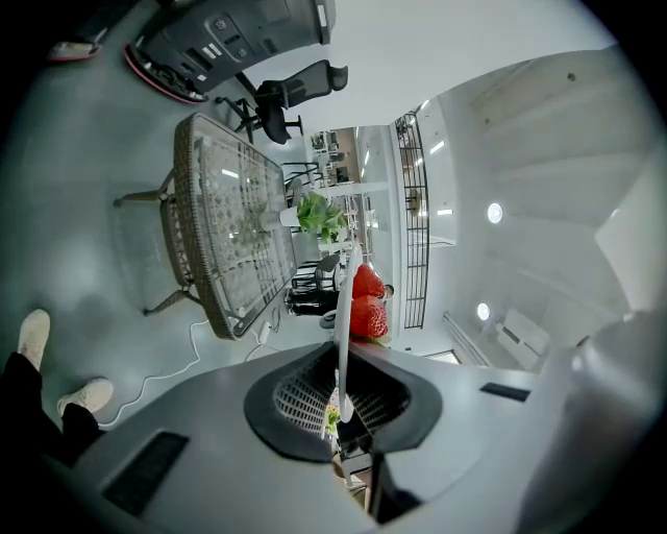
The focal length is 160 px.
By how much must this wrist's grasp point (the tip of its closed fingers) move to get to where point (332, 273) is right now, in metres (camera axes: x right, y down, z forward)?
(-0.050, 0.081, 2.372)

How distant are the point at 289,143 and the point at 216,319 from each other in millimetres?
3700

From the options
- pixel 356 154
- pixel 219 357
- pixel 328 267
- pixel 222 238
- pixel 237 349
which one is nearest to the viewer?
pixel 222 238

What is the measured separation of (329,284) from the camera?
96.58 inches

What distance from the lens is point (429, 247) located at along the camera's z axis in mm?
5059

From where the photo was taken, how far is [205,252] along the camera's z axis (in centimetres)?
29.8

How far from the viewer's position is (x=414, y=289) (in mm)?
5356

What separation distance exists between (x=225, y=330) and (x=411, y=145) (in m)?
6.339

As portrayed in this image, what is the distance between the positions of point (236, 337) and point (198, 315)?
70.1 cm

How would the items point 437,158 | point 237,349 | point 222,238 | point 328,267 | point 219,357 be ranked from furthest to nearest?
point 437,158 → point 328,267 → point 237,349 → point 219,357 → point 222,238

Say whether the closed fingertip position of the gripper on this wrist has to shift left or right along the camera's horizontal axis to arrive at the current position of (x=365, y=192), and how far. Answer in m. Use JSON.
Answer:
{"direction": "right", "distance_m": 0.898}

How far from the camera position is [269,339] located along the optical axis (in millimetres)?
1620

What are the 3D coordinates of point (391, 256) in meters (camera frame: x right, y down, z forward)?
(1.857, -0.309, 5.069)

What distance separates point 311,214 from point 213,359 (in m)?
1.091

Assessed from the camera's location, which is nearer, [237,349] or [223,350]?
[223,350]

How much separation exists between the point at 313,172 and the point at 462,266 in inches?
229.50

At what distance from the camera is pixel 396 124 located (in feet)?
13.147

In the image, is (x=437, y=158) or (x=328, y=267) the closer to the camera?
(x=328, y=267)

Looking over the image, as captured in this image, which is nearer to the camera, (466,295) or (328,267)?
(328,267)

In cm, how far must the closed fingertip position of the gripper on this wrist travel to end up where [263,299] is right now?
52.4

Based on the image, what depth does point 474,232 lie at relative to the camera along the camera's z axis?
418.8 cm

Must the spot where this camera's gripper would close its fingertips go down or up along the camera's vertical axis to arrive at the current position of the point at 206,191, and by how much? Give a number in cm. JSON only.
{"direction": "up", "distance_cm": 23.7}

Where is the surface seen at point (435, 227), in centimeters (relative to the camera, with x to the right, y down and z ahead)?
(362.3, -136.6, 509.9)

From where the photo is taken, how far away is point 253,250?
533 millimetres

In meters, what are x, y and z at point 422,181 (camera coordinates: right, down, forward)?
(2.913, -2.798, 4.522)

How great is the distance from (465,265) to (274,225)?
6424 mm

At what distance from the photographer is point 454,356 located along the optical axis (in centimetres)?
458.3
